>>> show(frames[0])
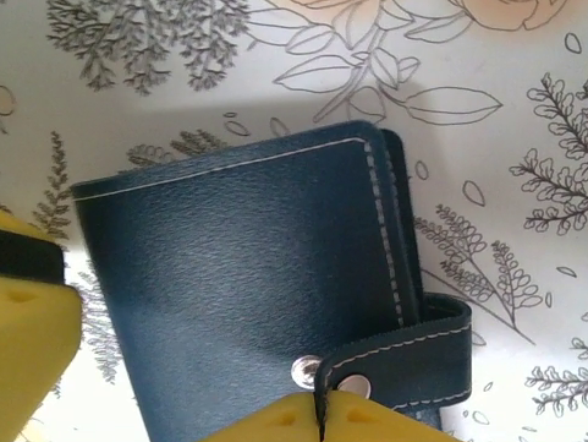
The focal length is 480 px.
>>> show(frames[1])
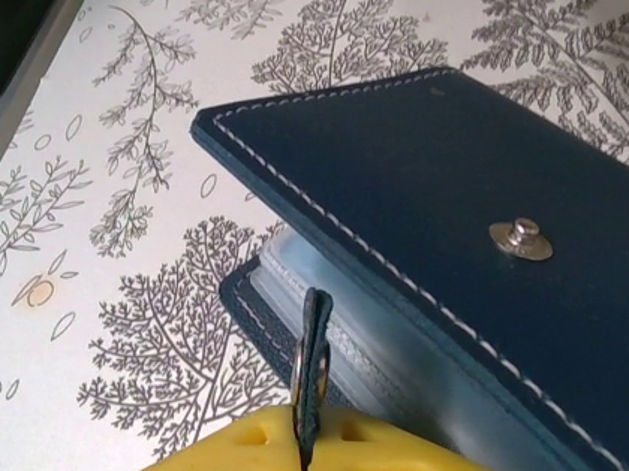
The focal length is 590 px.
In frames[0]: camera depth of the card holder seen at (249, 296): 10cm
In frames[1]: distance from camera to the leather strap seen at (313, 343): 9cm
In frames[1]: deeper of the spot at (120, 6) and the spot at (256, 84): The spot at (120, 6)
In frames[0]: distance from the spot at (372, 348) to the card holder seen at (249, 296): 3cm
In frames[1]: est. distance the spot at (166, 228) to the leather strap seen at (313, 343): 8cm
